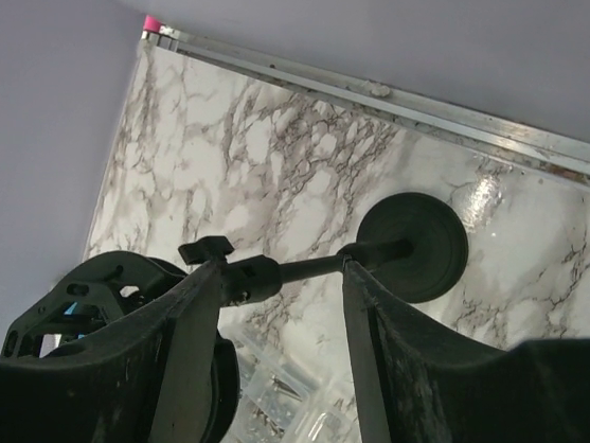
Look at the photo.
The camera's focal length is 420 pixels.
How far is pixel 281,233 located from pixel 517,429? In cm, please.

About 46.4 centimeters, straight-line.

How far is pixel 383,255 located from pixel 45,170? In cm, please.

About 53.7 centimeters, straight-line.

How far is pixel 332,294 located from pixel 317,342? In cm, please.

About 6.0 centimeters, straight-line.

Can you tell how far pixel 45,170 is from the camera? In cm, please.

About 61.7 centimeters from the camera.

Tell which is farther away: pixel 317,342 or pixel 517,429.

That would be pixel 317,342.

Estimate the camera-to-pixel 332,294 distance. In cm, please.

The depth is 46.5 centimeters.

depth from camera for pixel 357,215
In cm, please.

45.0 centimeters.

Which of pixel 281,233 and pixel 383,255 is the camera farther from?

Pixel 281,233 is deeper.

